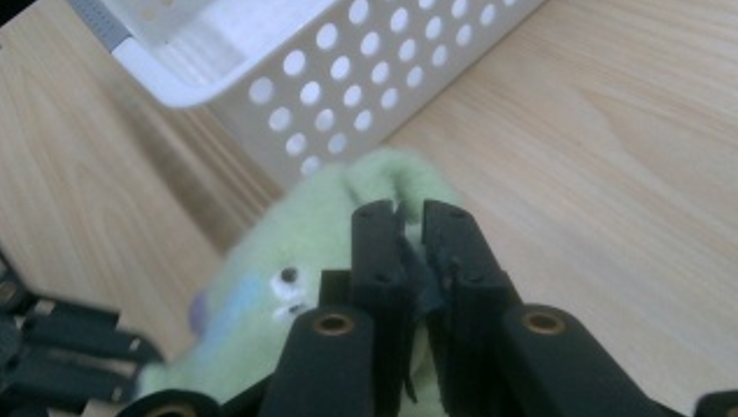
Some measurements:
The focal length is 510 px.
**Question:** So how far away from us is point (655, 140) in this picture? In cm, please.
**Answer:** 19.3cm

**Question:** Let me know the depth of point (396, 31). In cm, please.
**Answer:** 19.3cm

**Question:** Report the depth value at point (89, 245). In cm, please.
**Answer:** 25.9cm

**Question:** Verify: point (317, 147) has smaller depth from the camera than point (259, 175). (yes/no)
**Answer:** yes

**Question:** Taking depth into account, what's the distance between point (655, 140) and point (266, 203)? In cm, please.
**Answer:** 16.4cm

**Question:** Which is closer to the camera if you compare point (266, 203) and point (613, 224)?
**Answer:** point (613, 224)

